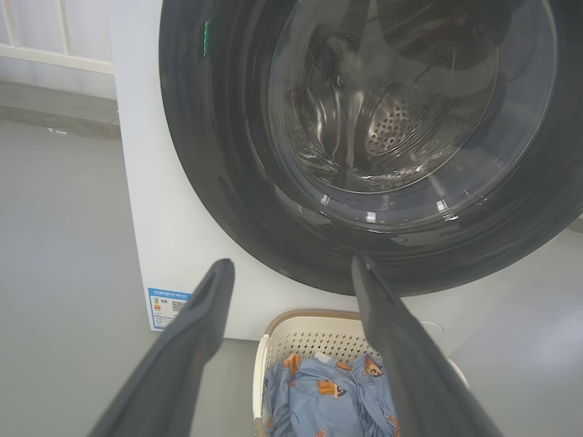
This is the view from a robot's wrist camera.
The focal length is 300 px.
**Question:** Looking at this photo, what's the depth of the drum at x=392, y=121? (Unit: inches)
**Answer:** 13.8

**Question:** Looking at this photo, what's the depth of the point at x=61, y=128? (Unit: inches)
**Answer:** 40.0

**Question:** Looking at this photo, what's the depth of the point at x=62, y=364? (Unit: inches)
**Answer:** 18.6

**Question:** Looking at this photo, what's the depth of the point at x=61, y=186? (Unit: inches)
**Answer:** 31.9

